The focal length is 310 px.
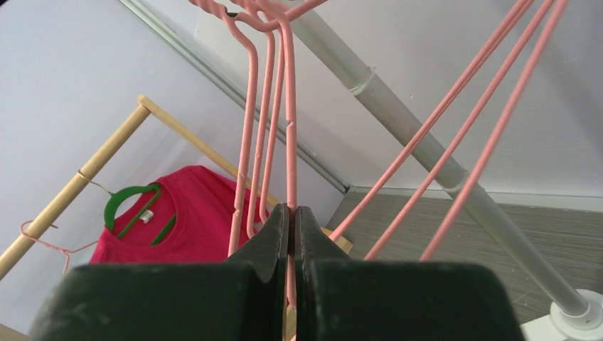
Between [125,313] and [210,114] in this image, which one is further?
[210,114]

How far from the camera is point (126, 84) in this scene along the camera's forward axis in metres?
0.759

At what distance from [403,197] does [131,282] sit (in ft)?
2.381

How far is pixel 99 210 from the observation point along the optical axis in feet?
2.270

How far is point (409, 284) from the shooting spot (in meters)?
0.033

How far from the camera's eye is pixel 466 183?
0.791 feet

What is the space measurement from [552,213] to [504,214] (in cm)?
25.1

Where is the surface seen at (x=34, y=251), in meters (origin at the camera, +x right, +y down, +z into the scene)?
(-0.557, 0.163, 0.643)

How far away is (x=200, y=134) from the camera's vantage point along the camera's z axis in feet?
2.714

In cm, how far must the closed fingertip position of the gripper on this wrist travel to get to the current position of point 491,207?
19.6

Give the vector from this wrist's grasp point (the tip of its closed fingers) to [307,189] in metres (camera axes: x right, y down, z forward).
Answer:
(0.033, 0.028, 0.800)

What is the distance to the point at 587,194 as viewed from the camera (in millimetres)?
410

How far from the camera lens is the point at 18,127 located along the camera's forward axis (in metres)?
0.673

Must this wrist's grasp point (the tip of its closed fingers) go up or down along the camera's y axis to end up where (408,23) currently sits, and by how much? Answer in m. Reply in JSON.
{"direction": "up", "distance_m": 0.198}

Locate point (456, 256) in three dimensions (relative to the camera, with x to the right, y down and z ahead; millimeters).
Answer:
(263, 137, 508)

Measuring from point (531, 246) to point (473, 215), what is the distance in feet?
0.242

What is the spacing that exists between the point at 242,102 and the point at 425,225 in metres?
0.565

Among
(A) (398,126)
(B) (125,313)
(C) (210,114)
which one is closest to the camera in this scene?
(B) (125,313)

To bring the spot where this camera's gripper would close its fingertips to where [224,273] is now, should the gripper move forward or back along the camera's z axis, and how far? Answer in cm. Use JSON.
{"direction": "back", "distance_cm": 11.6}

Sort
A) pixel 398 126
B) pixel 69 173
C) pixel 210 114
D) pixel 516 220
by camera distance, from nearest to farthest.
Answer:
pixel 398 126 < pixel 516 220 < pixel 69 173 < pixel 210 114

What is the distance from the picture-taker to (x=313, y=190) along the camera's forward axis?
957 mm

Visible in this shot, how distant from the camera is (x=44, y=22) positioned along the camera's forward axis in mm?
701

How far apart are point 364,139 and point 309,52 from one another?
228mm

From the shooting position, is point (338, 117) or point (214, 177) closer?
point (338, 117)

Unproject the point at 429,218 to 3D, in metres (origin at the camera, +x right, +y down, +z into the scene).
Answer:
(0.261, 0.087, 0.605)

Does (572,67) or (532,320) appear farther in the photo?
(532,320)

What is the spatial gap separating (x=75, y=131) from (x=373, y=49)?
0.691 meters
